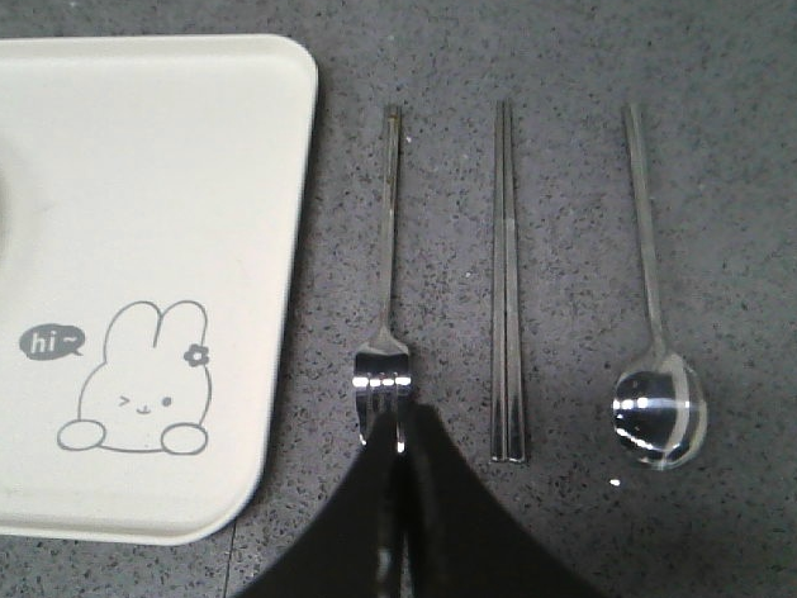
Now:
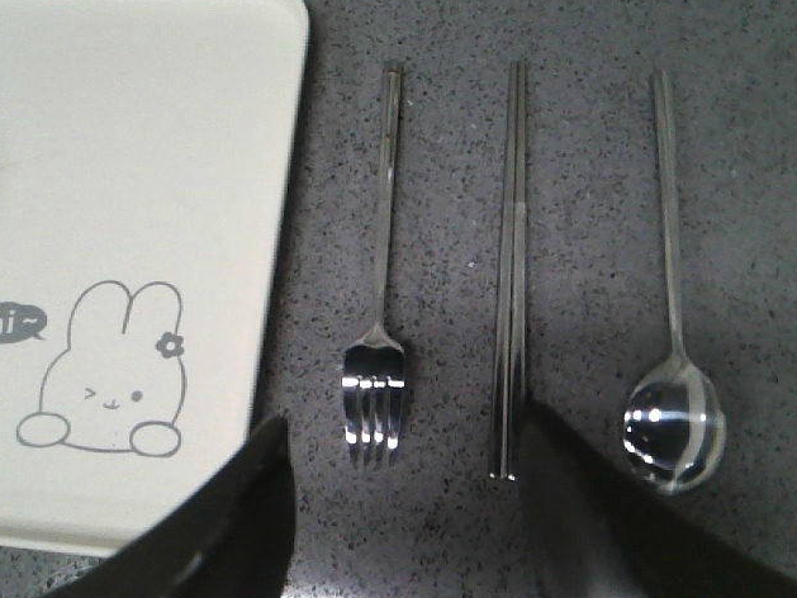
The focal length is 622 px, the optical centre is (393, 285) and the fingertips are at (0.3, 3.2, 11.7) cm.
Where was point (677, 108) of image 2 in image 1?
[647, 134]
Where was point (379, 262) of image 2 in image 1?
[384, 277]
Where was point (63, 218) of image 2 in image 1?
[99, 249]
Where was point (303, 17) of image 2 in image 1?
[312, 71]
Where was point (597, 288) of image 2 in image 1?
[583, 290]
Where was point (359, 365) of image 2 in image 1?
[368, 367]
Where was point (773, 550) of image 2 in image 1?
[761, 517]
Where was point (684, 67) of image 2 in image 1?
[652, 100]
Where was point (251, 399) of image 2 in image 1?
[271, 401]
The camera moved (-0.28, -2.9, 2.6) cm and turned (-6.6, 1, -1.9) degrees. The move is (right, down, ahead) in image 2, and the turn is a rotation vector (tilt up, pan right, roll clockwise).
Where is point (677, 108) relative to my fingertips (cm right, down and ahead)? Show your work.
Same point in image 1: (647, 134)
Lens distortion: small
With the camera's turn undone = (647, 134) rotated by (6.6, -1, 1.9) degrees = (649, 66)
Disparity in y = 66 − 108 = -42 px
Pixels from centre = 66 − 285 = -219 px
Depth = (focal length × move down − pixels from centre × move ahead) / disparity = (622 × (-2.9) − (-219) × 2.6) / (-42) = (-1803.8 − (-569.4)) / (-42) = -1234.4 / (-42) = 29.4 cm
Right of the camera ≈ 13.2 cm
Down from the camera ≈ -8.3 cm
From the fingertips = (right, down, depth) − fingertips = (13.2, -8.3, 29.4) − (0.3, 3.2, 11.7) = (12.9, -11.5, 17.7) cm
If I closed now, would that point be between the fingertips? no
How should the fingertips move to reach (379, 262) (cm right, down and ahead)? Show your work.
Same point in image 1: (384, 277)
Lens distortion: small
With the camera's turn undone = (384, 277) rotated by (6.6, -1, 1.9) degrees = (374, 204)
Disparity in y = 204 − 262 = -58 px
Pixels from centre = 204 − 285 = -81 px
Depth = (focal length × move down − pixels from centre × move ahead) / disparity = (622 × (-2.9) − (-81) × 2.6) / (-58) = (-1803.8 − (-210.6)) / (-58) = -1593.2 / (-58) = 27.5 cm
Right of the camera = (x − centre x) × depth / focal length = (379 − 393) × 27.5 / 622 = -0.6 cm
Down from the camera = (y − centre y) × depth / focal length = (262 − 285) × 27.5 / 622 = -1.0 cm
From the fingertips = (right, down, depth) − fingertips = (-0.6, -1.0, 27.5) − (0.3, 3.2, 11.7) = (-0.9, -4.2, 15.8) cm
If I closed now, would that point be between the fingertips? no
